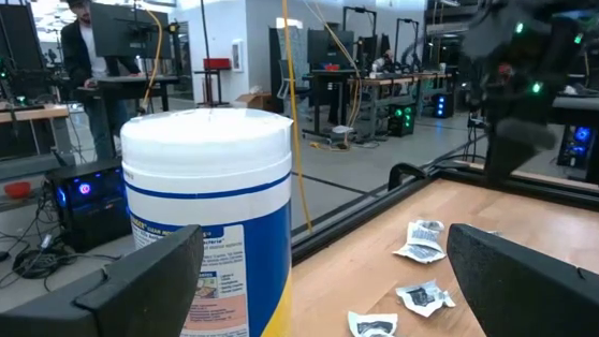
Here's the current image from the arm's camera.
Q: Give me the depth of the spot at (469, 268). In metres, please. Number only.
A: 0.096
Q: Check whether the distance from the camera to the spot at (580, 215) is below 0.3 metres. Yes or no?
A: no
